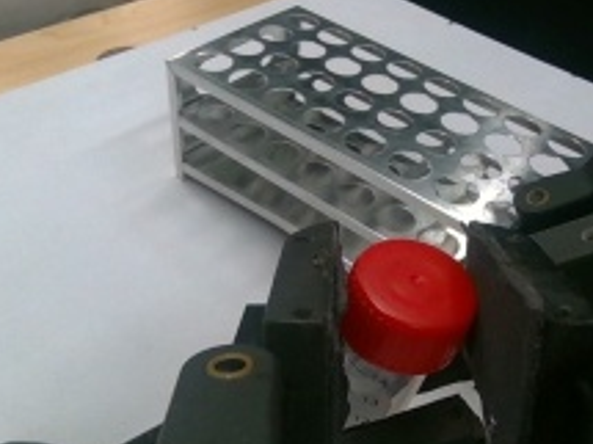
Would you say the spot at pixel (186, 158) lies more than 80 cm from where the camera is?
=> no
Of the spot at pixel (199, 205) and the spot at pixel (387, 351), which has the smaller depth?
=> the spot at pixel (387, 351)
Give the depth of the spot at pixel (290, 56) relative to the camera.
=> 31.7 cm
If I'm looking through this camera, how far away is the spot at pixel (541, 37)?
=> 106.5 cm
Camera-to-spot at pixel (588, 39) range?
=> 100.3 cm
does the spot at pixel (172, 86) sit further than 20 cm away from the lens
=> yes
